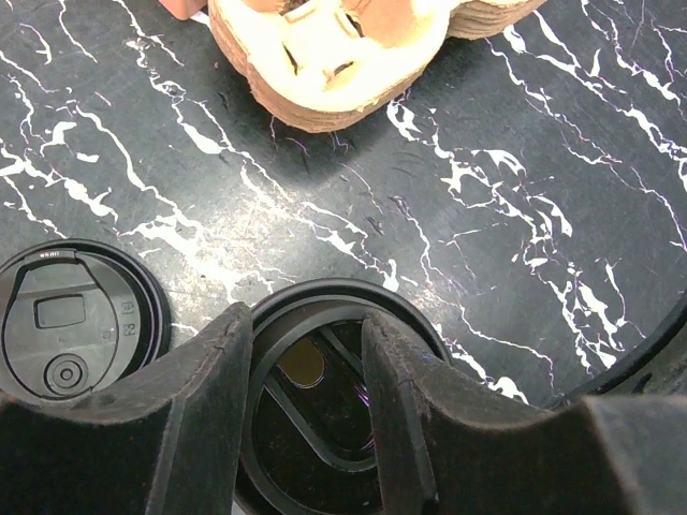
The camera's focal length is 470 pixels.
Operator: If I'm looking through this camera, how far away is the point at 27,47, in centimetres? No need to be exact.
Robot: about 25 cm
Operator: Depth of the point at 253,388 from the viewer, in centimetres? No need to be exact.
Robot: about 14 cm
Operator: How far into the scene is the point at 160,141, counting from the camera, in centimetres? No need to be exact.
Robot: about 26 cm
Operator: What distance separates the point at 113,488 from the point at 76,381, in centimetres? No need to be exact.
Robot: about 18 cm
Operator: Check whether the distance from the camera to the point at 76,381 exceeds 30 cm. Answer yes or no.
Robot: no
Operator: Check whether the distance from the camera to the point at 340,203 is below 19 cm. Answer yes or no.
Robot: no
